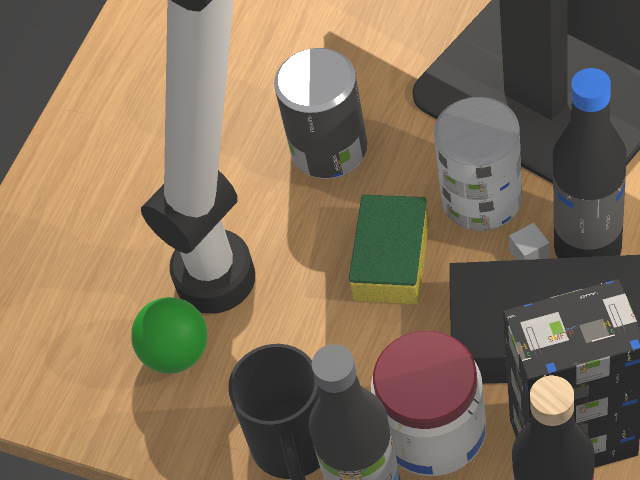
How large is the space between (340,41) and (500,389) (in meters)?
0.425

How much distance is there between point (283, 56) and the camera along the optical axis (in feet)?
5.166

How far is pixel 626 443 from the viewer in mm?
1263

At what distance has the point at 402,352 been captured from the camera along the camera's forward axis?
4.127 ft

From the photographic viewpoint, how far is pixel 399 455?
4.213 ft

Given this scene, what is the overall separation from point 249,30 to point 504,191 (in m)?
0.362

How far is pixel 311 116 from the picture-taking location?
4.595ft

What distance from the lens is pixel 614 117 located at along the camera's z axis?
1467 mm

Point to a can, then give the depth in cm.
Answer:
[321, 112], 139.6 cm

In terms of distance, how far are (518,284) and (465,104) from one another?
0.165 meters

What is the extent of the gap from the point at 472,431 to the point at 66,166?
51.1 centimetres

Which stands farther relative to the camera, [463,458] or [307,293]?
[307,293]

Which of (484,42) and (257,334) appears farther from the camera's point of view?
(484,42)

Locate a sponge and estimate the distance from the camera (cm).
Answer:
(389, 249), 138.6 cm

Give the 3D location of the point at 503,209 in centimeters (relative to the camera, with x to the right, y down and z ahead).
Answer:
(16.4, -2.7, 140.5)

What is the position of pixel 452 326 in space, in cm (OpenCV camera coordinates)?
(11.2, 7.3, 132.5)

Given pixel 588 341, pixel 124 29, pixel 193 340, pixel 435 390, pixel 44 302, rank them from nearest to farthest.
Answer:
1. pixel 588 341
2. pixel 435 390
3. pixel 193 340
4. pixel 44 302
5. pixel 124 29

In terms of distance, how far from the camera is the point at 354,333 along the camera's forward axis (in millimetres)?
1388

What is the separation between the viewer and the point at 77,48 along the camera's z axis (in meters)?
2.442
